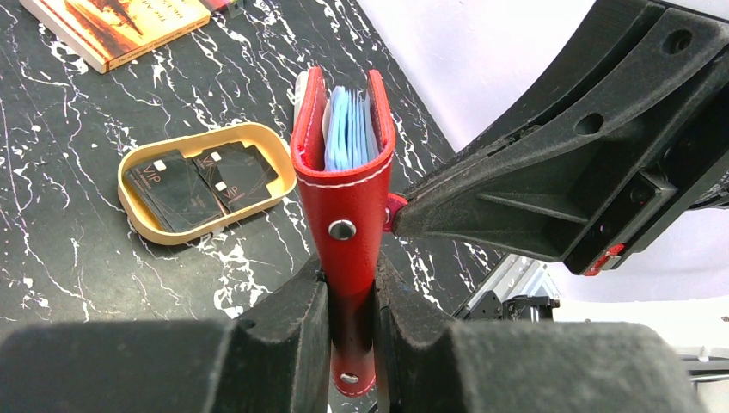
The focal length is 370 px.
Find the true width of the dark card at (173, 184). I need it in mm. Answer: Approximately 53 mm.
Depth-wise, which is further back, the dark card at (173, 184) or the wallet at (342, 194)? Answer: The dark card.
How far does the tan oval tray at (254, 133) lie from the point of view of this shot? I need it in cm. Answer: Approximately 47.1 cm.
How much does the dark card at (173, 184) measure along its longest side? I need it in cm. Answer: Approximately 8.5 cm.
